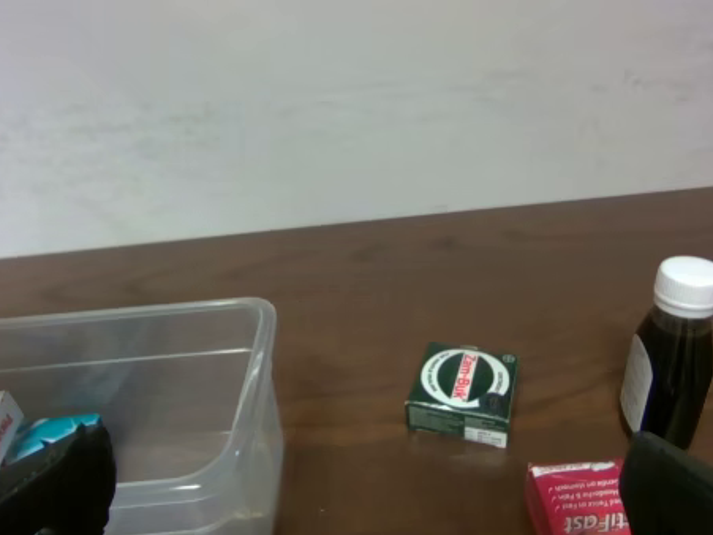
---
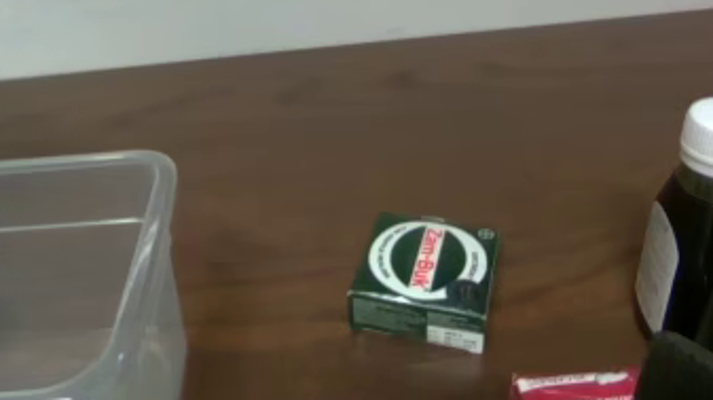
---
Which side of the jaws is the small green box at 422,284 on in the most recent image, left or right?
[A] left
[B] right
B
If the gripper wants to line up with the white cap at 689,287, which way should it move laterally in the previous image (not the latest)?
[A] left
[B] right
B
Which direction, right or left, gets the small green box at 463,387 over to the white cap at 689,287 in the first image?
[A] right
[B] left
A
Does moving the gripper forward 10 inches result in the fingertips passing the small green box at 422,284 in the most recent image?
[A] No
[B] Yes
B
